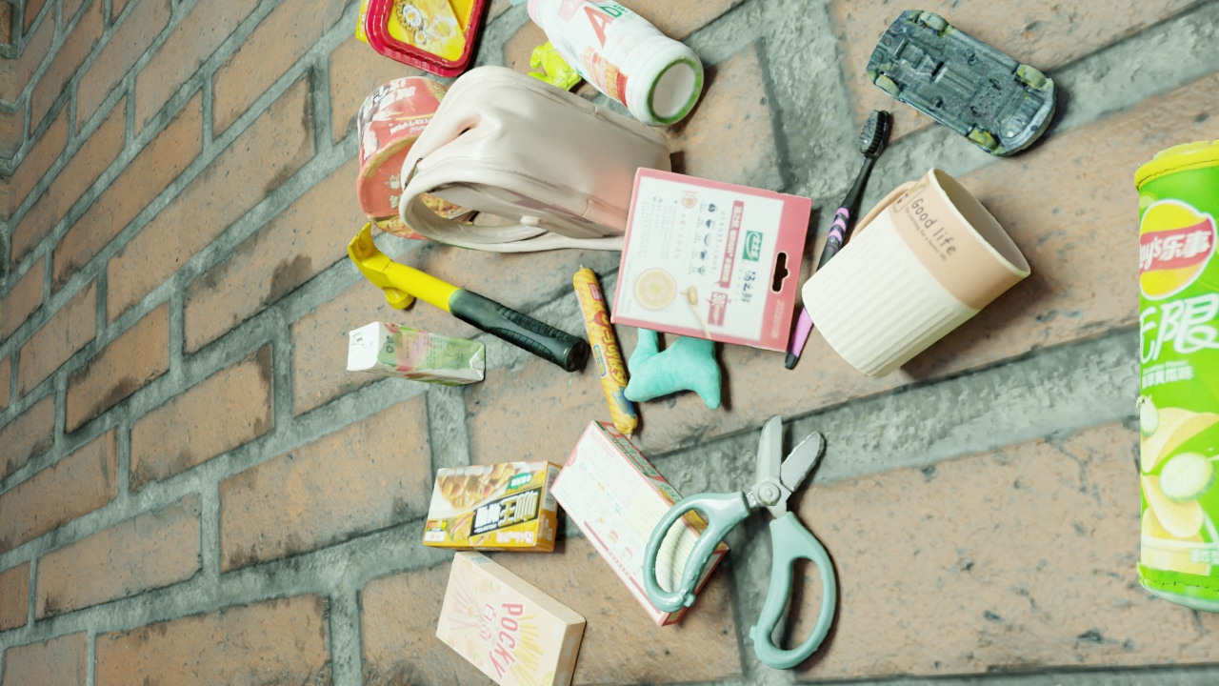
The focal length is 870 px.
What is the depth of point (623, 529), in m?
0.677
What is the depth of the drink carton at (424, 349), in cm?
83.2
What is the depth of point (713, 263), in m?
0.614
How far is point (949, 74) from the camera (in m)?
0.531
